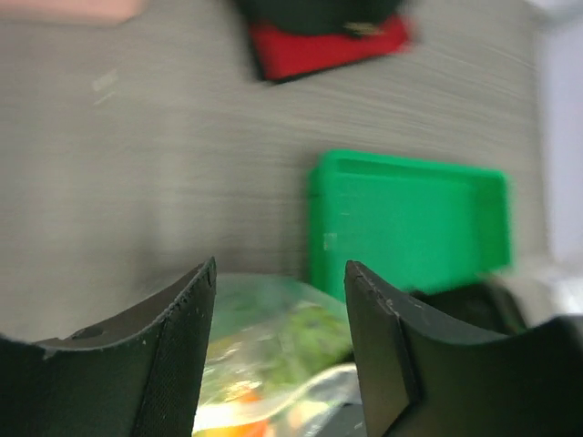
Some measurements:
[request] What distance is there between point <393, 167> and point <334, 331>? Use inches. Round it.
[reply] 11 inches
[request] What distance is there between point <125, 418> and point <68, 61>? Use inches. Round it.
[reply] 15 inches
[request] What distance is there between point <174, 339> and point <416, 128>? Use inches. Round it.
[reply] 23 inches
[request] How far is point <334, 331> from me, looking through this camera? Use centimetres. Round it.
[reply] 27 centimetres
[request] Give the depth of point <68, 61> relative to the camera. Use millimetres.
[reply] 346 millimetres
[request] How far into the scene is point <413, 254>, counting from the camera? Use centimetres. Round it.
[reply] 55 centimetres
